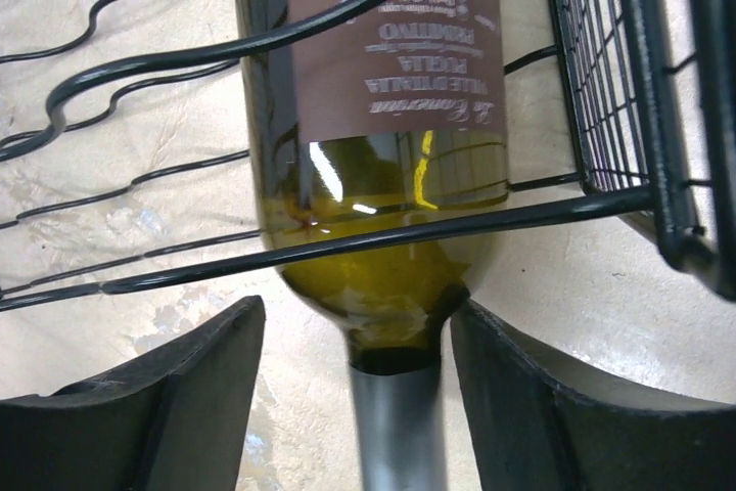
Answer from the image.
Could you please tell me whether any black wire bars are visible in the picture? Yes, there are.
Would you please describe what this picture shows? A green glass wine bottle with a dark neck appears upside down in the view, behind black wire bars and between two dark gripper fingers, against a pale, marked surface.
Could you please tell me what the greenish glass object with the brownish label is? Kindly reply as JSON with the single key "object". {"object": "wine bottle"}
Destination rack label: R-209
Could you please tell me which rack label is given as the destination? The destination rack label is R-209.
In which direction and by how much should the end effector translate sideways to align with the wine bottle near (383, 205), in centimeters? right by 0.7 centimetres
